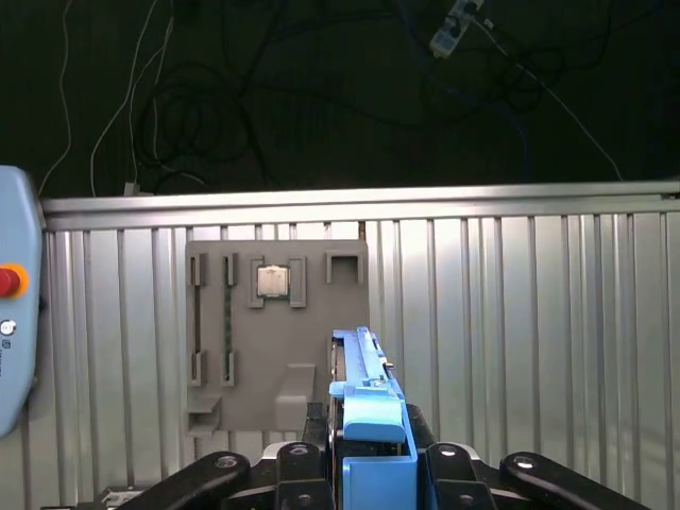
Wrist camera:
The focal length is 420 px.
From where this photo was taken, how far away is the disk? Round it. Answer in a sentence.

The disk sits 7 in from the camera.

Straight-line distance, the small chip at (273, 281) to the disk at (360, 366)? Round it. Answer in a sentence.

From the small chip to the disk it is 12 in.

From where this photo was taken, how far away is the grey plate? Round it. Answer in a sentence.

From the viewpoint of this photo, the grey plate is 18 in away.

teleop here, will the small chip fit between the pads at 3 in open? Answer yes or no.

yes

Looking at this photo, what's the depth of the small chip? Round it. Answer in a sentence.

Relative to the camera, the small chip sits at a depth of 18 in.

